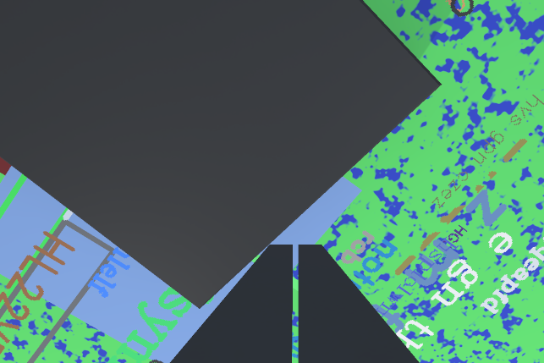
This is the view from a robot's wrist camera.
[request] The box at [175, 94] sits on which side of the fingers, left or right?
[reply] left
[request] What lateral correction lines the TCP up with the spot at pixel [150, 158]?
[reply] left by 4.6 cm
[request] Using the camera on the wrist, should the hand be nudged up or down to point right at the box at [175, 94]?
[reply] up
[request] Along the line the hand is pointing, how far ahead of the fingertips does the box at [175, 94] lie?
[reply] 6.7 cm
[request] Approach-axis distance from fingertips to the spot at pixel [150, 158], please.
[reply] 6.6 cm
